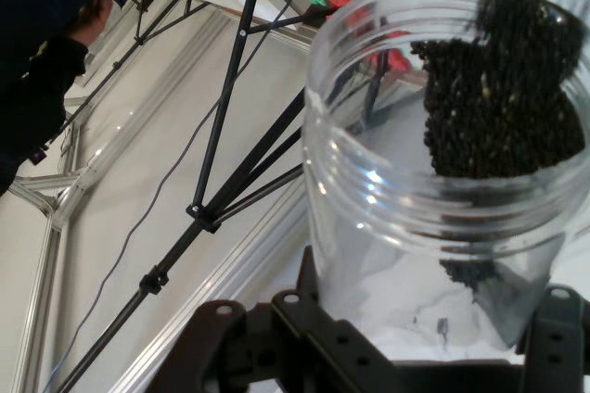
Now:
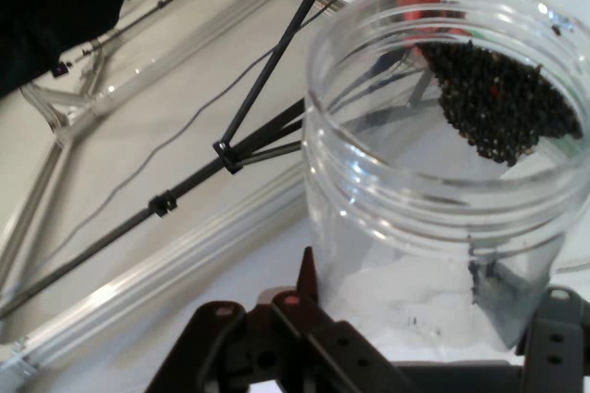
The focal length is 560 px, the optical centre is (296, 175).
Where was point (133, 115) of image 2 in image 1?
[118, 181]
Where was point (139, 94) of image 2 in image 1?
[119, 158]
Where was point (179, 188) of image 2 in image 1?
[167, 260]
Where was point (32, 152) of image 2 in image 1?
[32, 243]
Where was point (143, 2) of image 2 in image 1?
[102, 64]
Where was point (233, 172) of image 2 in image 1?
[213, 232]
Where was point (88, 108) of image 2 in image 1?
[75, 185]
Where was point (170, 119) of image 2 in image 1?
[154, 176]
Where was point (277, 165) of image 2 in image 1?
[261, 203]
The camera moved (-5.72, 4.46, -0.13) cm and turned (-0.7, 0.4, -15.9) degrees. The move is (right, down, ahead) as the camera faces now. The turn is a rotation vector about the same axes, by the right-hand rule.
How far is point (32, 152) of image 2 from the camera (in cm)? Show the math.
In image 1: (32, 243)
Lens distortion: small
Without the rotation = (32, 243) rotated by (0.7, -0.4, 15.9) degrees = (20, 161)
Disparity in x = 20 - 32 = -12 px
Pixels from centre = 20 - 296 = -276 px
Depth = (focal length * move right - pixels from centre * move ahead) / disparity = (560 * (-5.72) - (-276) * (-0.13)) / (-12) = (-3203.2 - 35.88) / (-12) = -3239.08 / (-12) = 269.9 cm
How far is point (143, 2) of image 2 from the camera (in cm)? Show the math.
In image 1: (102, 64)
Lens distortion: small
Without the rotation = (102, 64) rotated by (0.7, -0.4, 15.9) degrees = (136, 7)
Disparity in x = 136 - 143 = -7 px, too small to triangulate
Depth ≈ 434.0 cm
